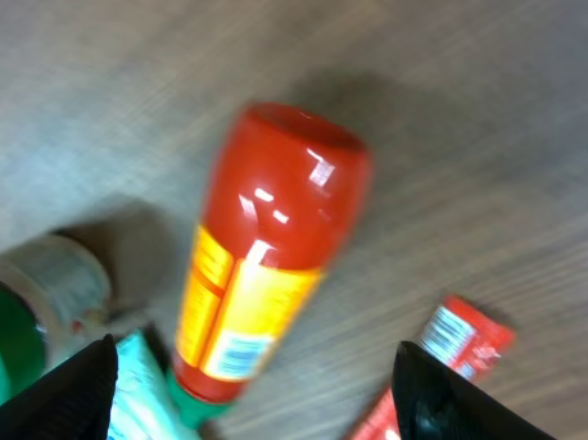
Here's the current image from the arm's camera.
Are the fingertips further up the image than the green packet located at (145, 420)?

Yes.

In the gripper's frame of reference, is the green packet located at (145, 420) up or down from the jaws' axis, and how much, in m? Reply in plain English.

Target offset 0.142 meters down.

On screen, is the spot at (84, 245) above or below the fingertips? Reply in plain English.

The spot at (84, 245) appears above the fingertips in the shot.

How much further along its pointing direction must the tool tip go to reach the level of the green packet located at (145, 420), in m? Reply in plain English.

About 0.096 meters, forward only.

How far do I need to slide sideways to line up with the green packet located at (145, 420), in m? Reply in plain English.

Just about 0.064 meters to the left.

